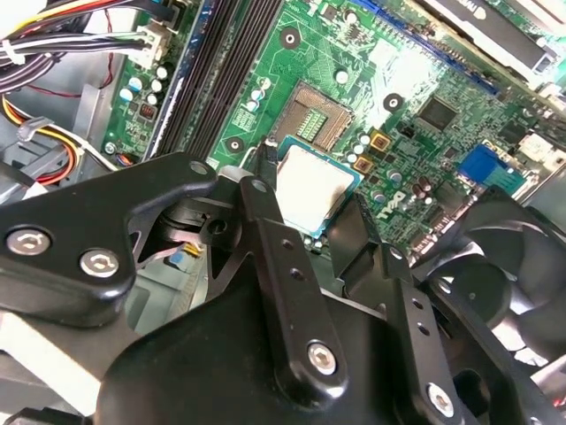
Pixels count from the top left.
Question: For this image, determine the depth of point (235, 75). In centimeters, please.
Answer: 21.0 centimeters

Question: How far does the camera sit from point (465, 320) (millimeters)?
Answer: 107 millimeters

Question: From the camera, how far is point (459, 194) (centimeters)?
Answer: 23.1 centimeters

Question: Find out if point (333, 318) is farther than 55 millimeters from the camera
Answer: yes

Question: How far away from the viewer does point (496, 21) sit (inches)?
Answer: 5.3 inches

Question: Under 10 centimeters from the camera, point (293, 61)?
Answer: no

